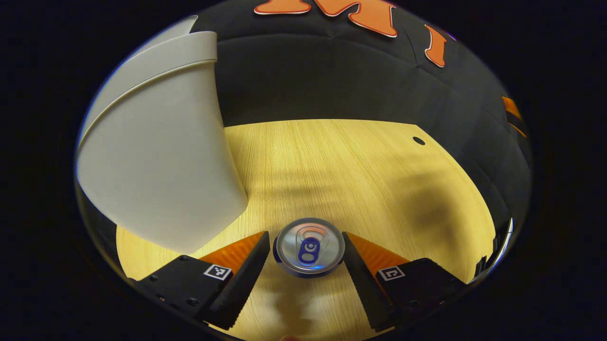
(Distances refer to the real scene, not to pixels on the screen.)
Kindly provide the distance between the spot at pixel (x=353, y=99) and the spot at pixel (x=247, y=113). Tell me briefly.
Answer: Estimated: 12.6 inches.
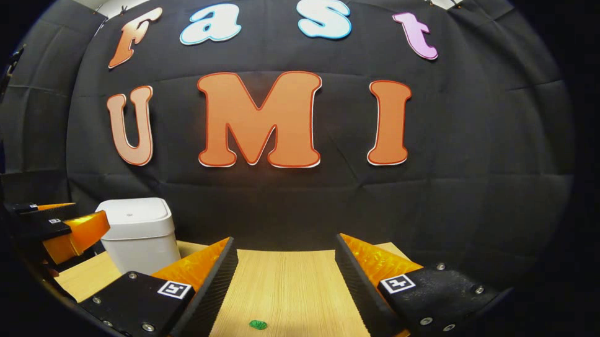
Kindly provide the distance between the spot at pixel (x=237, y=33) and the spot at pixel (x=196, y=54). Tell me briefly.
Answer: Estimated: 5.9 inches.
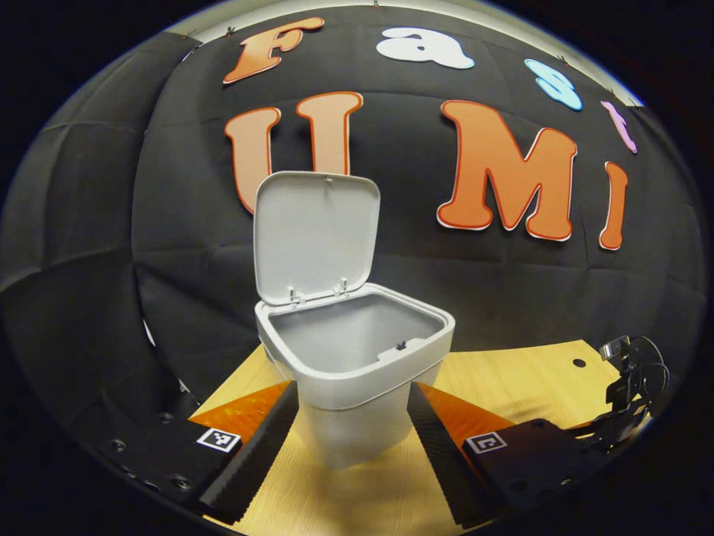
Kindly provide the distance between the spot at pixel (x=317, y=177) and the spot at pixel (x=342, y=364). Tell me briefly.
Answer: Estimated: 16.3 inches.
